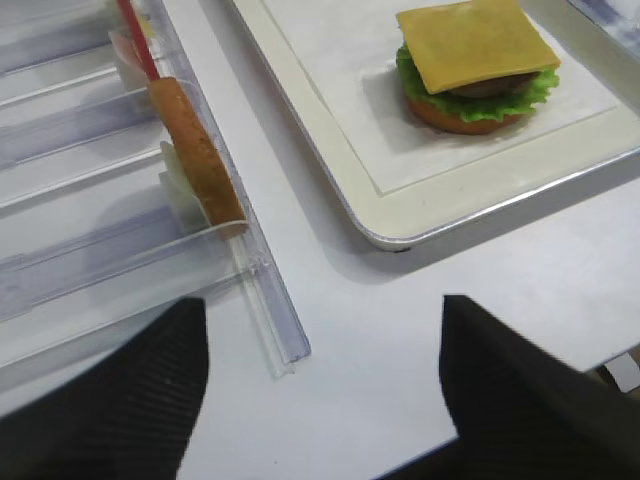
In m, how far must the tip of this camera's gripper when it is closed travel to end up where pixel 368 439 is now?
0.159

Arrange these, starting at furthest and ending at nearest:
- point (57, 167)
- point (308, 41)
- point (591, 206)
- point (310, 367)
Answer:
1. point (308, 41)
2. point (57, 167)
3. point (591, 206)
4. point (310, 367)

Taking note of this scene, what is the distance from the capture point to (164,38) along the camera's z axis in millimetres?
440

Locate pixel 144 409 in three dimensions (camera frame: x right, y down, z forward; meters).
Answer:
(-0.029, 0.032, 0.082)

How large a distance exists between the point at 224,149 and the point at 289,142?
49mm

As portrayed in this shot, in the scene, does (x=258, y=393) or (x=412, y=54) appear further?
(x=412, y=54)

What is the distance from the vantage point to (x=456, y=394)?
0.355 ft

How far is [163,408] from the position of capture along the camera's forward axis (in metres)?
0.091

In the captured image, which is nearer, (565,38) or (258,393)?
(258,393)

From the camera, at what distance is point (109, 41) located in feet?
1.447

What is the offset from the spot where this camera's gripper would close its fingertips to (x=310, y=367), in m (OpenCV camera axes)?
(-0.007, 0.056, 0.154)

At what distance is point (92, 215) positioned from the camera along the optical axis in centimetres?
33.9

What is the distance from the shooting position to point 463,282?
0.299 meters

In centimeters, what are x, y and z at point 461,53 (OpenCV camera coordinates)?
(9.7, -11.3, 34.2)

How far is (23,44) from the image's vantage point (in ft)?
1.456

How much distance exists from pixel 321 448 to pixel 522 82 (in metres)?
0.267

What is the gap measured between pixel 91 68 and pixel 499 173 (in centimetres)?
34.4

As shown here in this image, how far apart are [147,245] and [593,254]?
0.284m

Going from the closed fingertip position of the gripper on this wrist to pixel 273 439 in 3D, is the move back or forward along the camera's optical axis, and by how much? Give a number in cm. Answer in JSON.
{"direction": "forward", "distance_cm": 13.5}

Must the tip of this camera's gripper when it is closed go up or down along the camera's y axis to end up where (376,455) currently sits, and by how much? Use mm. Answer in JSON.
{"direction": "down", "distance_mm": 92}

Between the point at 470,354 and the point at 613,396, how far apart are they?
2.9 centimetres

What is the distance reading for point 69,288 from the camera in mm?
310

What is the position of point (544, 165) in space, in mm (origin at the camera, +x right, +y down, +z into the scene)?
(154, -36, 341)

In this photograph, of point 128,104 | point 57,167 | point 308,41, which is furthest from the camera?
point 308,41

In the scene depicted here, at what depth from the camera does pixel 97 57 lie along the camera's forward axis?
430 millimetres
